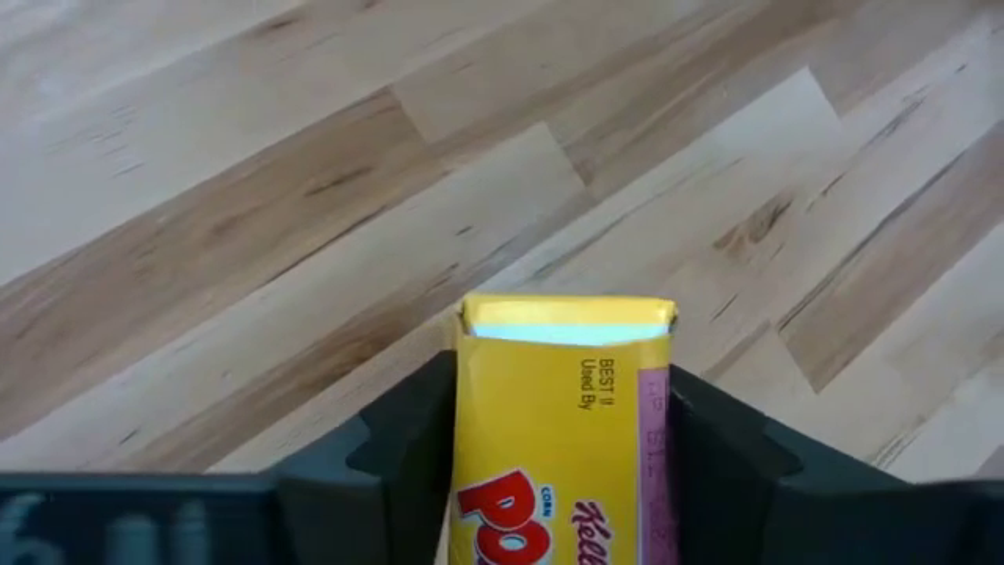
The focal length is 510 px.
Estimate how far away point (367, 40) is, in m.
0.206
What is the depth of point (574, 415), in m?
0.078
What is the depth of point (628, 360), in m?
0.080
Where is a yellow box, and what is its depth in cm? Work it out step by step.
Position in the image: (559, 501)
Endpoints: (455, 430), (665, 430)
Apparent size = 665 − 455 = 210 px
Actual size ≈ 3.4 cm
Distance = focal length × actual size ÷ apparent size = 510 × 3.4 ÷ 210 = 8.3 cm
